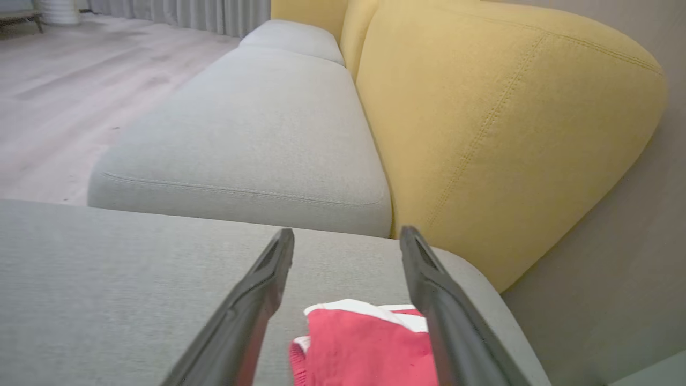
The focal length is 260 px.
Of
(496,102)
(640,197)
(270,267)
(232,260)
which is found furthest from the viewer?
(640,197)

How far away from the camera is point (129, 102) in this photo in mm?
1294

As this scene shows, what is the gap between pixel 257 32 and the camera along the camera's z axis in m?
1.517

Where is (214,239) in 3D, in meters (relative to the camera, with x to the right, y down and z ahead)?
(-0.155, 0.030, 0.316)

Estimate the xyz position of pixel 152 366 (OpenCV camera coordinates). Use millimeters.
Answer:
(-146, 117, 196)

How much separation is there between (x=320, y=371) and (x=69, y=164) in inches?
47.69

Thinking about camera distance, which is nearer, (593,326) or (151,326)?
(151,326)

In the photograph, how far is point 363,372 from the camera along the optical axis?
0.625 ft

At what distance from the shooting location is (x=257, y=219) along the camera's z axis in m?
0.462

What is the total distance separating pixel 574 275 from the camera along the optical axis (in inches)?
18.98

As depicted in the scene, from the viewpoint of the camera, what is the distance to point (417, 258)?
9.0 centimetres

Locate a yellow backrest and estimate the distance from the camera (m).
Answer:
(482, 133), 0.368 m

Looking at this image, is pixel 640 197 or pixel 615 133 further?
pixel 640 197

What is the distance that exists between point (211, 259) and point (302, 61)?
1.046m

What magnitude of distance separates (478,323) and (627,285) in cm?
54.5

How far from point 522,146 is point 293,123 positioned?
1.500 ft

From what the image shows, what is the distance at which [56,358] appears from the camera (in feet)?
0.599

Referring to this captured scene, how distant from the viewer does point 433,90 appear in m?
0.474
